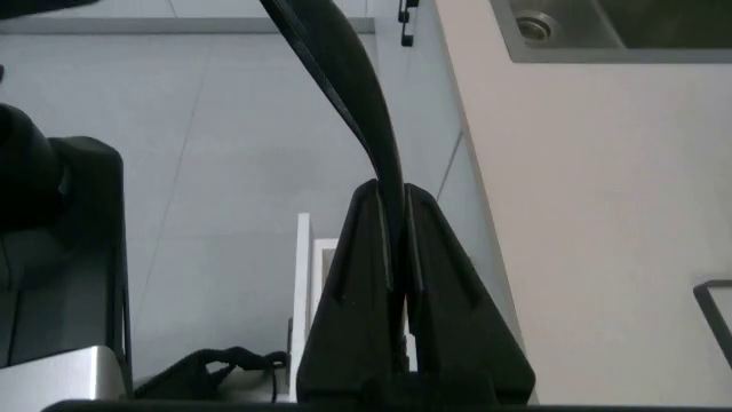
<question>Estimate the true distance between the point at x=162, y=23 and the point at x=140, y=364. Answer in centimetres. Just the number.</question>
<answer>145.4</answer>
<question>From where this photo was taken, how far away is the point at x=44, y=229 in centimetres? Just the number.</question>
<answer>32.3</answer>
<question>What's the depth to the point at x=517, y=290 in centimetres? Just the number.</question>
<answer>29.5</answer>
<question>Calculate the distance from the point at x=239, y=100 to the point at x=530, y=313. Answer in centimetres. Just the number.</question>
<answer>153.3</answer>
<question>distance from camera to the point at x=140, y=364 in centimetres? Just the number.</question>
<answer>104.5</answer>
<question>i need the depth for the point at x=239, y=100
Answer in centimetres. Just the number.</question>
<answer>157.3</answer>
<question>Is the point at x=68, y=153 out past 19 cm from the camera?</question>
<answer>yes</answer>
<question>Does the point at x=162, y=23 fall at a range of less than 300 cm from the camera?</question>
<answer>yes</answer>
